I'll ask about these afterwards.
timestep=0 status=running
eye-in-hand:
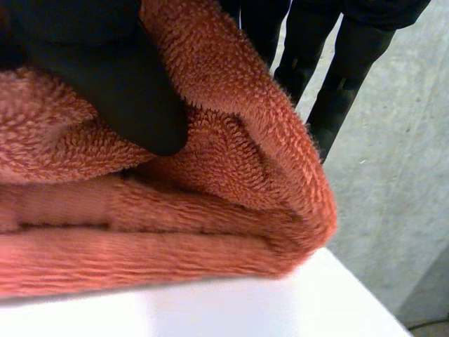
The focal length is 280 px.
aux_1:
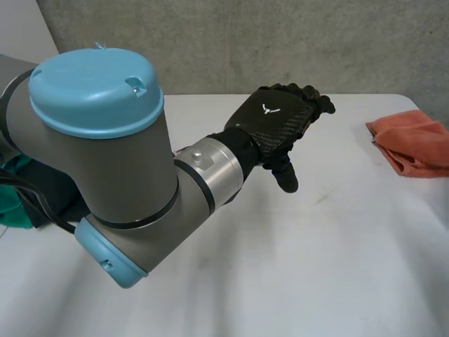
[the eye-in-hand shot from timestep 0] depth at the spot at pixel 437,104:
0.658 m
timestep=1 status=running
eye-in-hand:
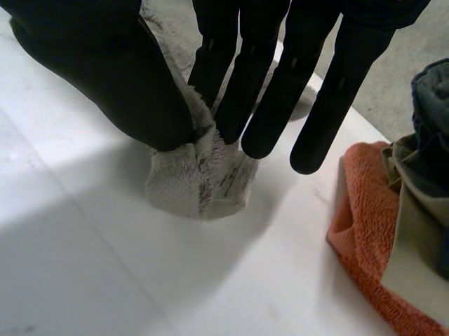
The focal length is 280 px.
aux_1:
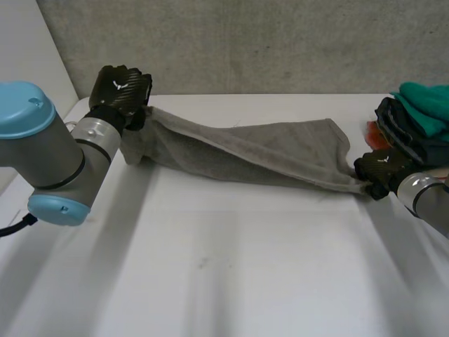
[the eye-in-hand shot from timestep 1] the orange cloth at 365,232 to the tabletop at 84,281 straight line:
0.146 m
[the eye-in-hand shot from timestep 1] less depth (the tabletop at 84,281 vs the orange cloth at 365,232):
the tabletop
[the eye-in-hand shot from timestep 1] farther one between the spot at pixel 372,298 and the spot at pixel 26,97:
the spot at pixel 372,298
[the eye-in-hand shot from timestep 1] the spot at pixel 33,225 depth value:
0.097 m
